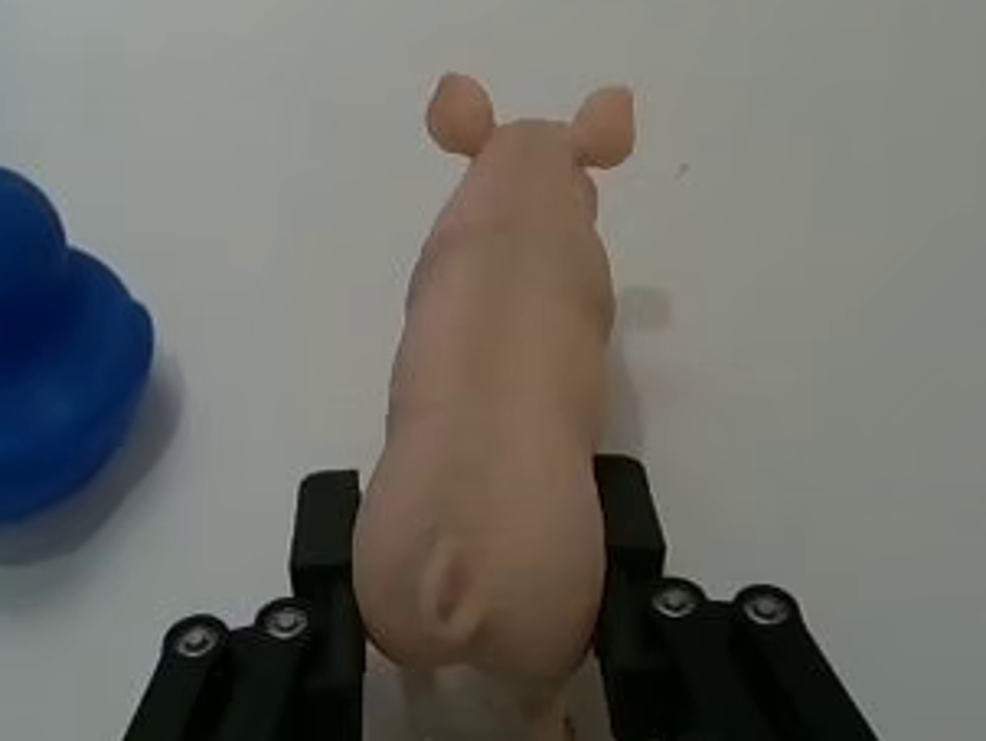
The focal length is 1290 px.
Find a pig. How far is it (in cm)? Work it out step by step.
Position in the image: (481, 546)
Opposite edges: (391, 407), (602, 423)
Size in pixels = √((602 − 391)² + (423 − 407)²) = 212 px
Actual size ≈ 2.7 cm
Depth = focal length × actual size ÷ size in pixels = 1290 × 2.7 ÷ 212 = 16.4 cm
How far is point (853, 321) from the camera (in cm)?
22.0
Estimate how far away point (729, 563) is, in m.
0.192
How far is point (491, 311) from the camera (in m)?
0.169
